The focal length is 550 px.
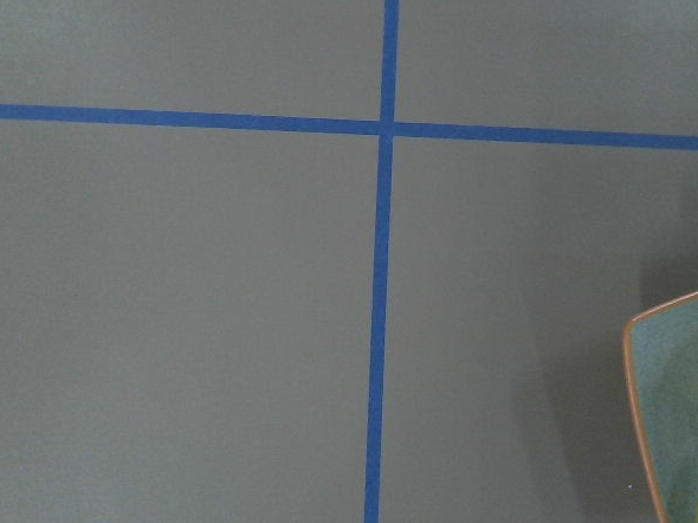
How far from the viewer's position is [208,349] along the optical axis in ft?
1.244

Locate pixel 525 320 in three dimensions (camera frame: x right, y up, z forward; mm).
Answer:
(125, -41, 385)

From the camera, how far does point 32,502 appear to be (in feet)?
1.227

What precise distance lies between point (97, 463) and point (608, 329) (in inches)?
14.47

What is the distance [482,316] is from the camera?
0.385m

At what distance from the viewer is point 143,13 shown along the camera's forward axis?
38.2 centimetres

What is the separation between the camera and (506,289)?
1.266ft

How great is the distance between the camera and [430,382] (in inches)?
15.09

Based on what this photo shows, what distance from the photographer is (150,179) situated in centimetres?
38.0

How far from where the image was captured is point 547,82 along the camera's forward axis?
0.390m

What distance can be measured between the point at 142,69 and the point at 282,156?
0.112 m

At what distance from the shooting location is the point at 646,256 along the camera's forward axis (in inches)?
15.32

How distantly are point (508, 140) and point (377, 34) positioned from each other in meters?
0.118

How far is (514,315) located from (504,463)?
0.104 meters

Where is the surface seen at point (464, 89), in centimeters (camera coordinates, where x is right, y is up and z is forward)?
(8.1, 12.1, 38.8)

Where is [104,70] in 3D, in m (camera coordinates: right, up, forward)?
(-0.167, 0.131, 0.380)

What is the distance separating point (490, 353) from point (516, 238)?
0.083 meters

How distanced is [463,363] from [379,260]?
93 mm
